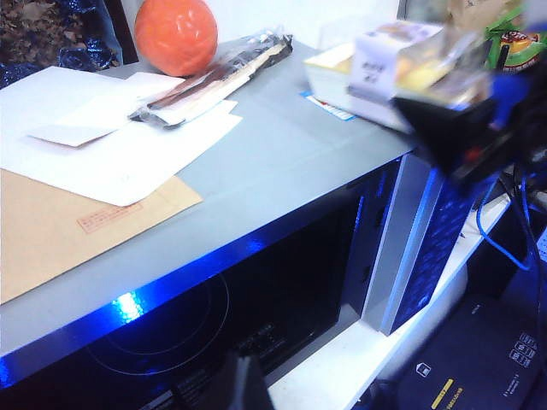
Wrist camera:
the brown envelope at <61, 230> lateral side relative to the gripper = left
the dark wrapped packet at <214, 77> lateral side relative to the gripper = left
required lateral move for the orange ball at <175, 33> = left
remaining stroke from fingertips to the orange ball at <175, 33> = 30 centimeters
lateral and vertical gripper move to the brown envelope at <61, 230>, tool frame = left by 12 centimeters and down by 4 centimeters
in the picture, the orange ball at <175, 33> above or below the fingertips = above
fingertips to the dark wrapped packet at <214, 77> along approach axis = 31 centimeters
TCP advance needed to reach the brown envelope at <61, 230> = 12 centimeters
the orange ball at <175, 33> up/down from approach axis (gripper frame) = up by 5 centimeters
